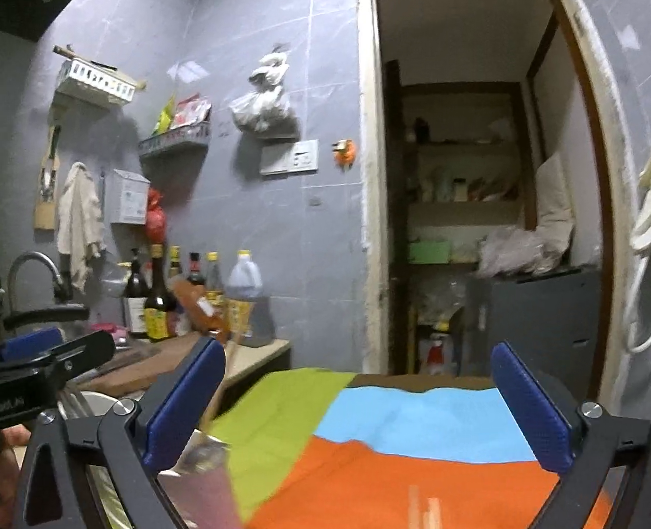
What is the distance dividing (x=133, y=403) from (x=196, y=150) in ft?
3.463

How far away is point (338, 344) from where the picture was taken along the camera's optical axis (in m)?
0.837

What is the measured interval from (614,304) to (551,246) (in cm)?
48.6

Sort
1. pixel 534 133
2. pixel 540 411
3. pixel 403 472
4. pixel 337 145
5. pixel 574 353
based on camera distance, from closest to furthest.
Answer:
pixel 540 411 → pixel 403 472 → pixel 337 145 → pixel 574 353 → pixel 534 133

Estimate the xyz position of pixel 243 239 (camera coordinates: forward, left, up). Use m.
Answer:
(0.910, 0.240, 0.071)

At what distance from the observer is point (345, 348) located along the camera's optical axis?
2.728 ft

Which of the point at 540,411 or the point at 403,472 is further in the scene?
the point at 403,472

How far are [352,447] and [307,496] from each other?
9.4 cm

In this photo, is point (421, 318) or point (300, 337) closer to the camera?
point (300, 337)

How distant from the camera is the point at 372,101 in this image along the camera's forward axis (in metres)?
0.775

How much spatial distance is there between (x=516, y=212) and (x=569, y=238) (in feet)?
2.059

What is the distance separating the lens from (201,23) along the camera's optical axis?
970 millimetres

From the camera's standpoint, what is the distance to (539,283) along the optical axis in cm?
96.3

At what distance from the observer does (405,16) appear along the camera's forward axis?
137.5 cm

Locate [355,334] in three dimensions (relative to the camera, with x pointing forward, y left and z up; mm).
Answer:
(822, -77, -183)

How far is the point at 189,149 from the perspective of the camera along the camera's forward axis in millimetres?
948

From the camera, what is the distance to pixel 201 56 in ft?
3.154

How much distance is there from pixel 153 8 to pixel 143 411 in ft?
4.576

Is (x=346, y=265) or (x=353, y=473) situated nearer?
(x=353, y=473)

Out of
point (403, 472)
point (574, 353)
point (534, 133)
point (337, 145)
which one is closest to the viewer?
point (403, 472)

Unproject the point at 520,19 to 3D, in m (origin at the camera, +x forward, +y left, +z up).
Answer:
(1.146, -1.070, 1.380)

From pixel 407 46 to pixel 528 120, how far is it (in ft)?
3.047

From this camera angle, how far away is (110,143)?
803 mm
